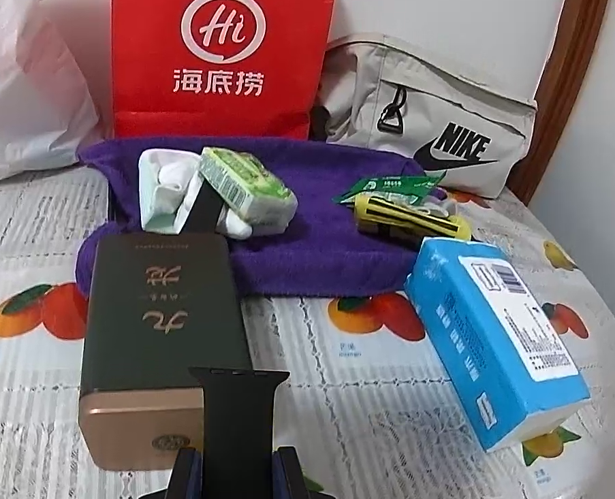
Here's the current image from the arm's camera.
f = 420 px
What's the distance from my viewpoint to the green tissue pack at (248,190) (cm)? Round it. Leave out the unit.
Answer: 29
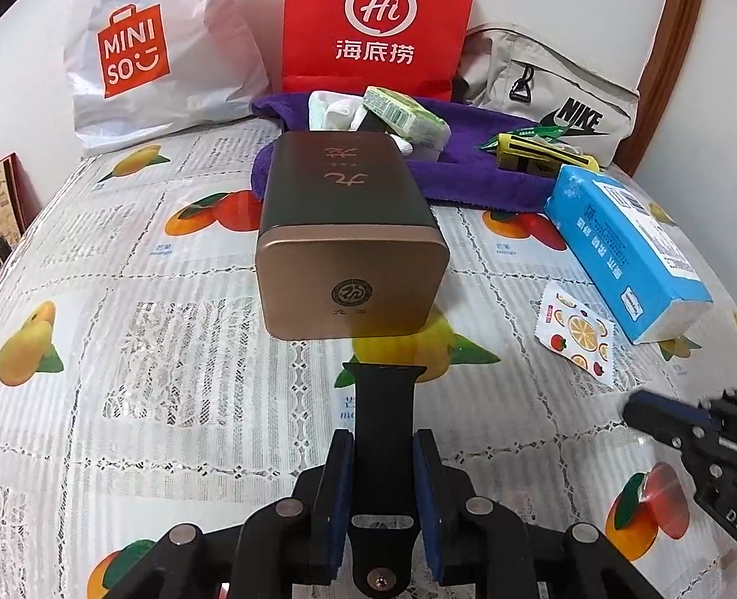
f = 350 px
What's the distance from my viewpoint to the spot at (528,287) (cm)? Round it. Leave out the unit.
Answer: 23
